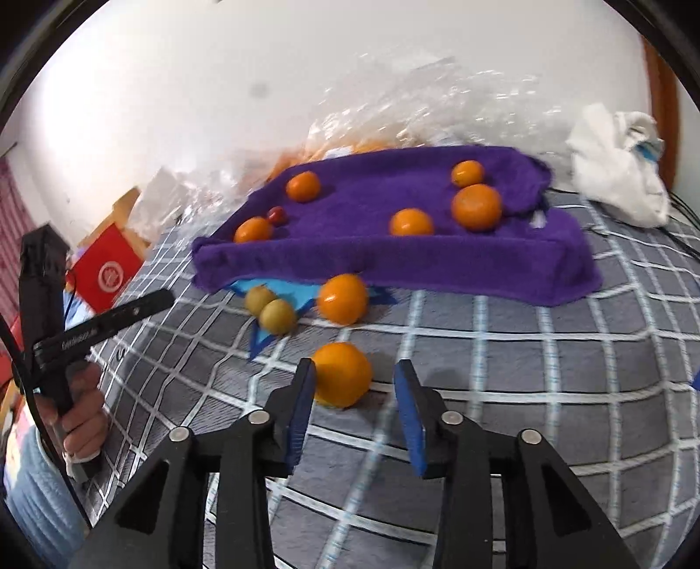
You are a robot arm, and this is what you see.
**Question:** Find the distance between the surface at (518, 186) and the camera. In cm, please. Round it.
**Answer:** ~21 centimeters

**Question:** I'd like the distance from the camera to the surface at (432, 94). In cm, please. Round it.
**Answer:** ~32 centimeters

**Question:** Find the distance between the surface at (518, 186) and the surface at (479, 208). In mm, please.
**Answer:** ~79 millimeters

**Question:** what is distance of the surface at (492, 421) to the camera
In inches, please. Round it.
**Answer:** ~4 inches

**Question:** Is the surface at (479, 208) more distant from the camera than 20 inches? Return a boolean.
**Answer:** false

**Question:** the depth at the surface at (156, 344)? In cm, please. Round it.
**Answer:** ~22 centimeters

